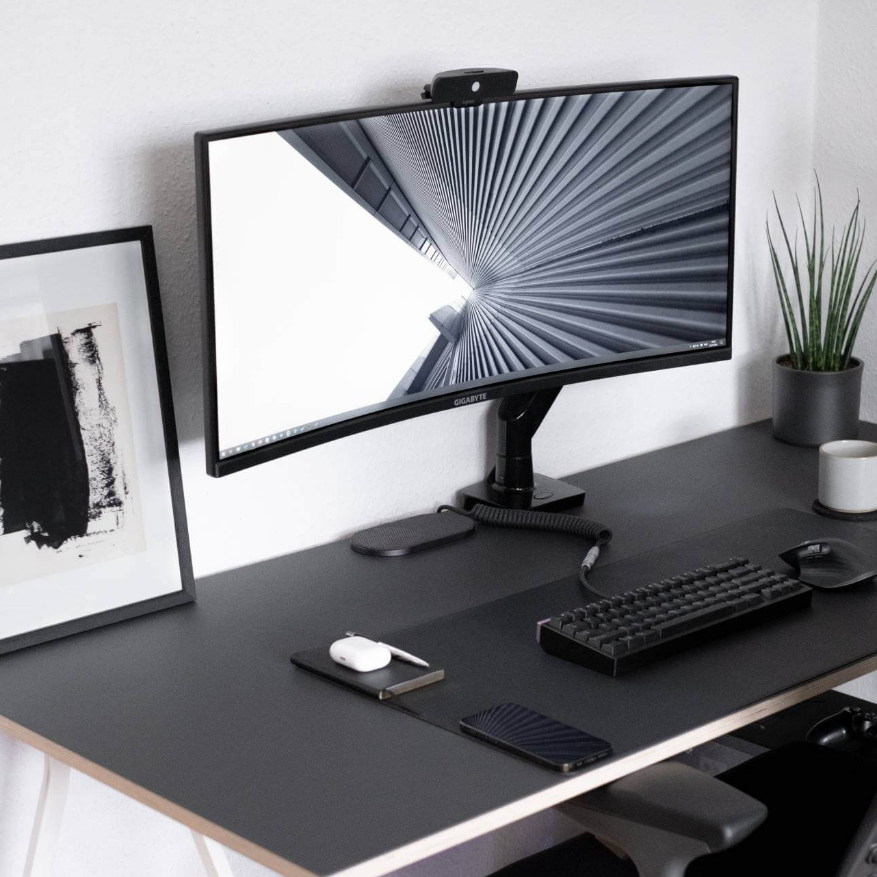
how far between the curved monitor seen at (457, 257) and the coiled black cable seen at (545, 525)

That's roughly 0.37m.

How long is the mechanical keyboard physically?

Best guess, 0.31m.

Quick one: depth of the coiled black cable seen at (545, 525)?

Close to 2.85m.

